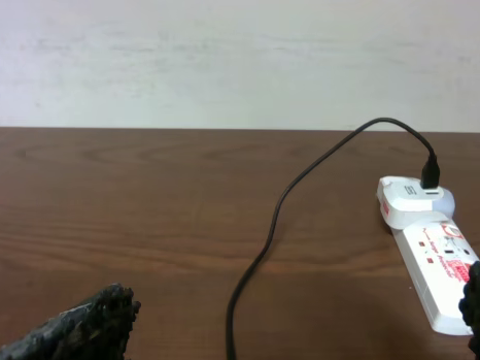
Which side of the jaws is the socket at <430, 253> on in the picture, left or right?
right
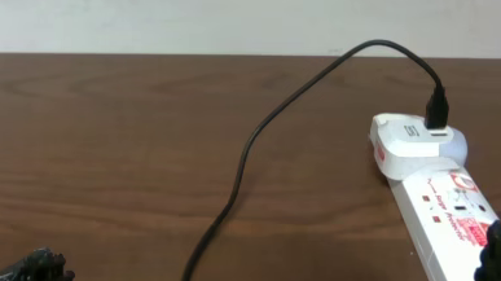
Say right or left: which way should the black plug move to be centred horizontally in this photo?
left
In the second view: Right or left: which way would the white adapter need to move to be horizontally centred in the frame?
left
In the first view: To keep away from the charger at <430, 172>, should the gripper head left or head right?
left
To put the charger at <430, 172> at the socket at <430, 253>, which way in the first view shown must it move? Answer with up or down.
down
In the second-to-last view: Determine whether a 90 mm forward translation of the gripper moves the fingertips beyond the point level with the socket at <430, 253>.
no
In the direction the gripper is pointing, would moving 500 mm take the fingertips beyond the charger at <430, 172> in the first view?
yes
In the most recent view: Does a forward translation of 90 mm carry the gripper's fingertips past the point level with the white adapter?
no
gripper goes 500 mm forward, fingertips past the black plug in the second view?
yes
